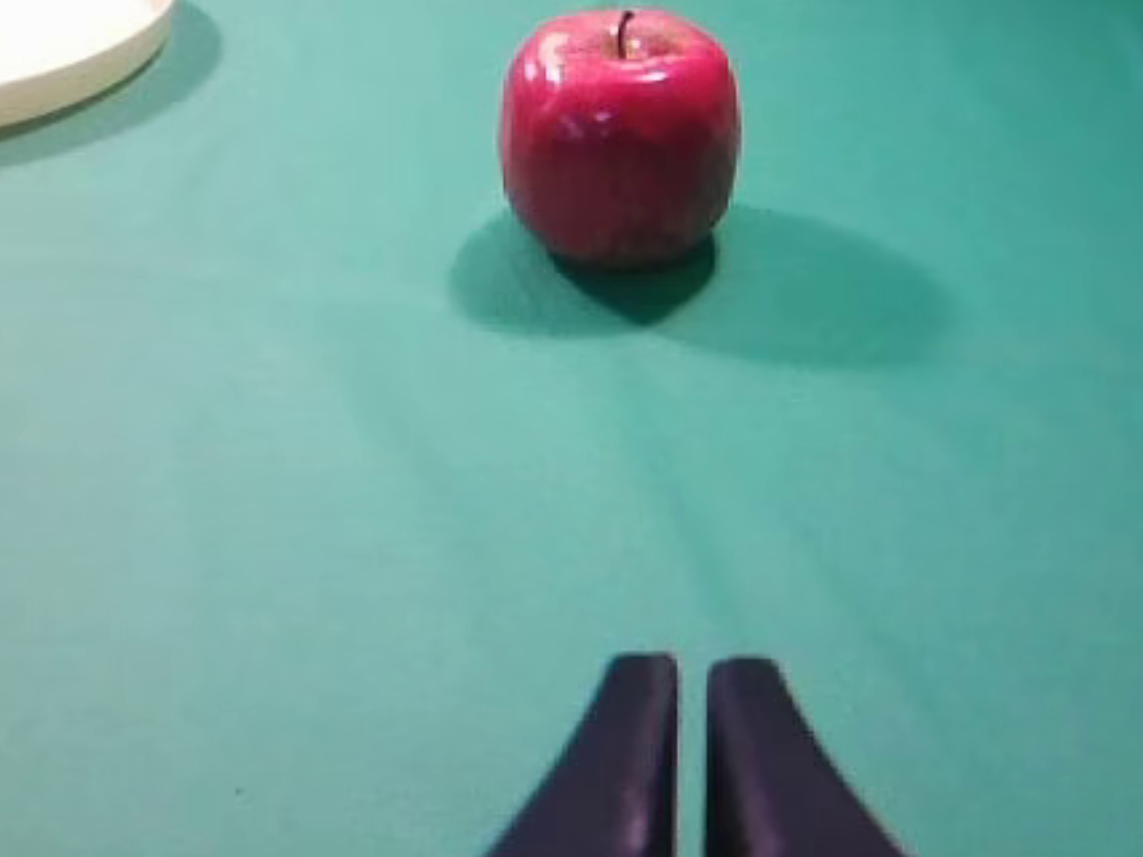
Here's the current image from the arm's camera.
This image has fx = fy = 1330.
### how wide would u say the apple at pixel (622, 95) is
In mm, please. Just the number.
72

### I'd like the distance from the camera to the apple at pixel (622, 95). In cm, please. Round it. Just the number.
38

